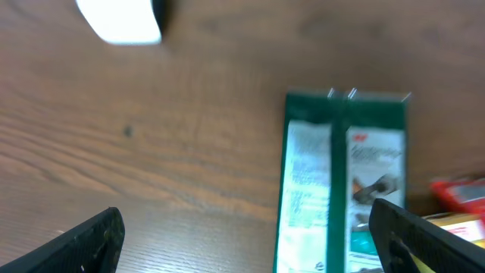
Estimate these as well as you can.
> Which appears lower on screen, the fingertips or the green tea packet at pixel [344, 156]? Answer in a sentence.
In the image, the fingertips appear lower than the green tea packet at pixel [344, 156].
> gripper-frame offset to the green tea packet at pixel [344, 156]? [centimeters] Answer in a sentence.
Measured from the fingertips in gripper coordinates, the green tea packet at pixel [344, 156] lies 11.7 cm right, 6.6 cm down and 17.1 cm forward.
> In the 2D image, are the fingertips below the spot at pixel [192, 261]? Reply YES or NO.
NO.
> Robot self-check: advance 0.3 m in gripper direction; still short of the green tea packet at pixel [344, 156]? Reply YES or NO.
NO
